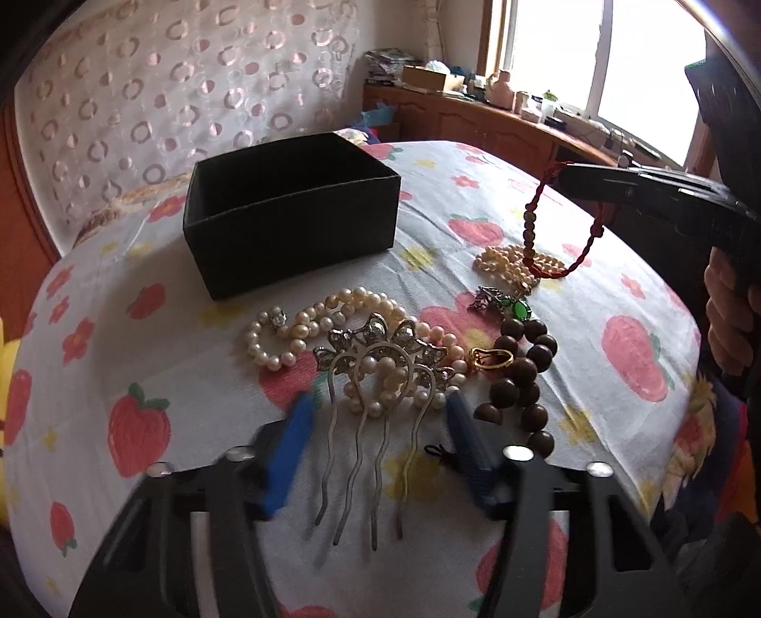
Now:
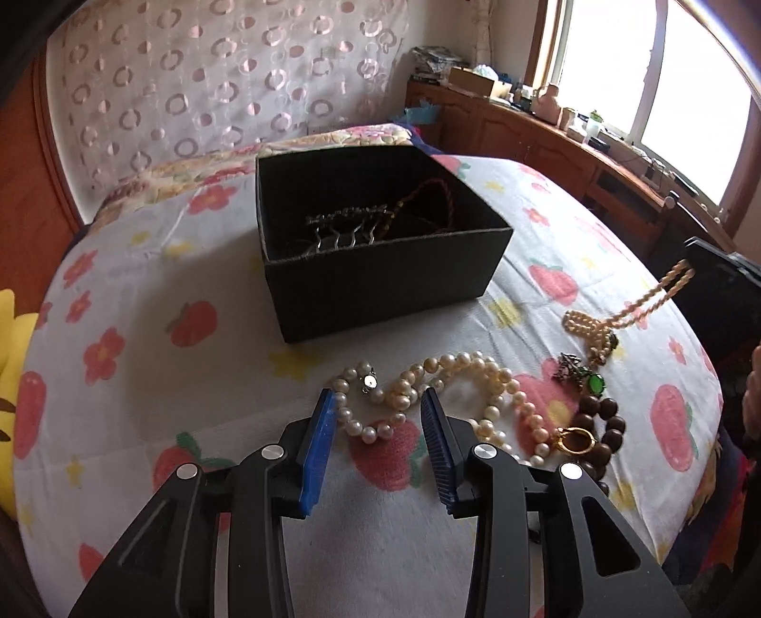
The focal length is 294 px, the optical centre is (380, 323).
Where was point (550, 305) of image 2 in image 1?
[468, 249]
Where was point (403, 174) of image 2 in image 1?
[322, 158]
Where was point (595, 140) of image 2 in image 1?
[551, 118]
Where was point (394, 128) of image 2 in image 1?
[349, 131]
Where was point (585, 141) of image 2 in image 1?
[541, 121]
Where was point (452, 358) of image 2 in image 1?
[349, 292]
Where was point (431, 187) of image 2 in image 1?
[343, 163]
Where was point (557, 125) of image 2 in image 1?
[511, 109]
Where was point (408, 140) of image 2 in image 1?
[364, 142]
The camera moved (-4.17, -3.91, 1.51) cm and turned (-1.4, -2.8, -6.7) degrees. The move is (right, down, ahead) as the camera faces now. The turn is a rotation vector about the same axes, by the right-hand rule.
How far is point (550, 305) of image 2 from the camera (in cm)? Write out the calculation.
In image 1: (468, 249)
Lens distortion: too large to triangulate
Depth by eye ≈ 19.0 cm
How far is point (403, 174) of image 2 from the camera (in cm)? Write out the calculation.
In image 1: (322, 158)
Lens distortion: too large to triangulate
Depth by eye ≈ 21.5 cm
